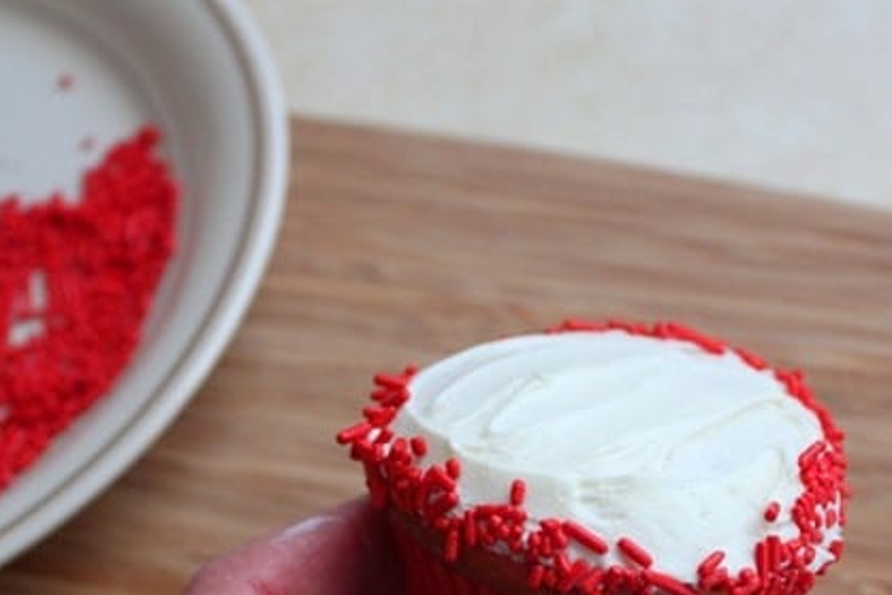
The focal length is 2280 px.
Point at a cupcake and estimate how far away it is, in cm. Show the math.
Position in the image: (598, 519)
Opposite edges: (406, 570), (841, 451)
Apparent size = √((841 - 406)² + (570 - 451)²) = 451 px
Actual size ≈ 6.3 cm
Depth = focal length · actual size / apparent size = 2280 · 6.3 / 451 = 31.8 cm
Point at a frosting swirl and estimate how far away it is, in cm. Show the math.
Position in the image: (624, 440)
Opposite edges: (406, 397), (837, 500)
Apparent size = √((837 - 406)² + (500 - 397)²) = 443 px
Actual size ≈ 6.2 cm
Depth = focal length · actual size / apparent size = 2280 · 6.2 / 443 = 31.9 cm
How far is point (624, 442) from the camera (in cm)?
31.3
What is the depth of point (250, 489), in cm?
41.6
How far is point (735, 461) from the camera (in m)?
0.314
